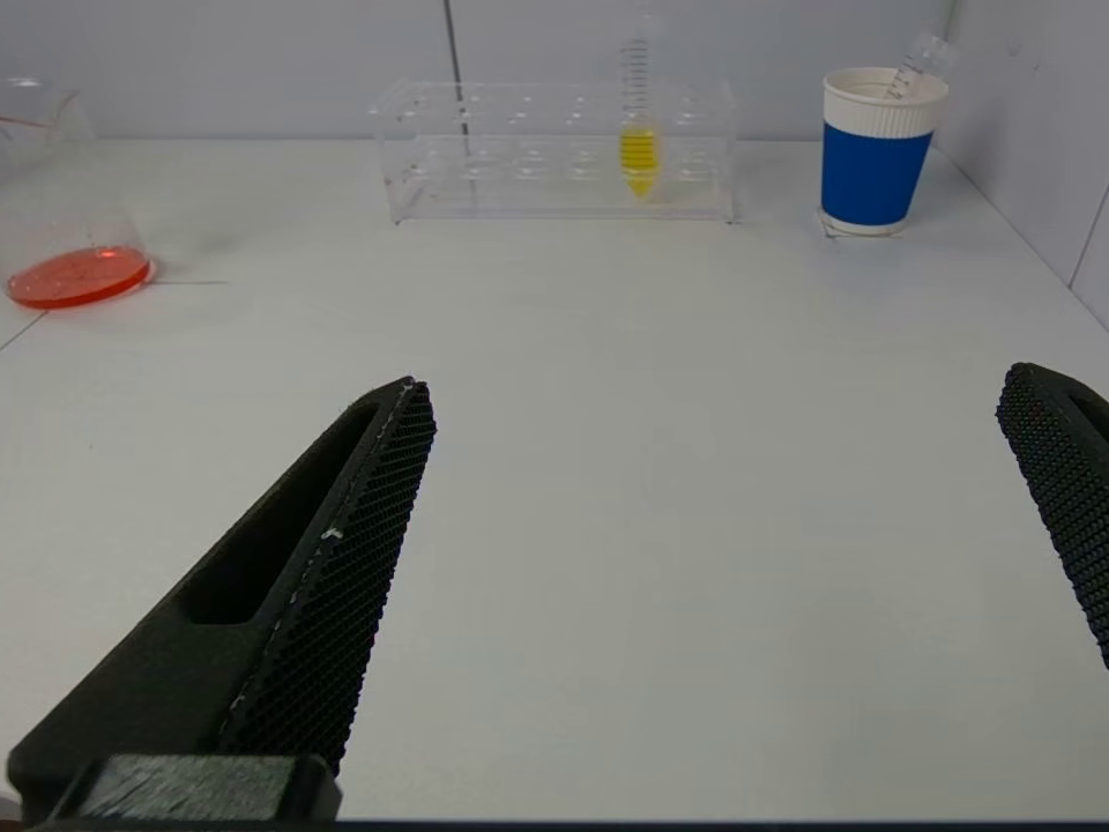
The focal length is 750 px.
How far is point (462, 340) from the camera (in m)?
0.40
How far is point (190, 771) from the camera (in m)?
0.06
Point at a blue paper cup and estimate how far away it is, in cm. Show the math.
Position in the image: (876, 128)
Endpoints: (882, 235), (886, 69)
Apparent size = sqrt((886 - 882)^2 + (235 - 69)^2) = 166 px
Physical size ≈ 10.9 cm
Depth = focal length * physical size / apparent size = 750 * 10.9 / 166 = 49.2 cm
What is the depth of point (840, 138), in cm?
47.0
